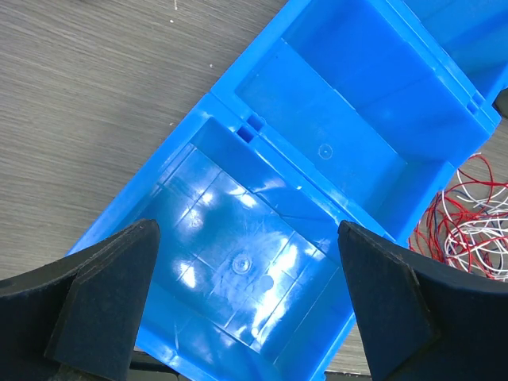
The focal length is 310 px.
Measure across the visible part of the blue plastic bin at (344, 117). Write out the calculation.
Real size ≈ 31.1 cm
Edges: (158, 358), (434, 39)
Apparent size = √((434 − 158)² + (358 − 39)²) = 422 px
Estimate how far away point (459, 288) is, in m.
0.07
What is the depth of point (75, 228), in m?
0.28
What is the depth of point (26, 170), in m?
0.27
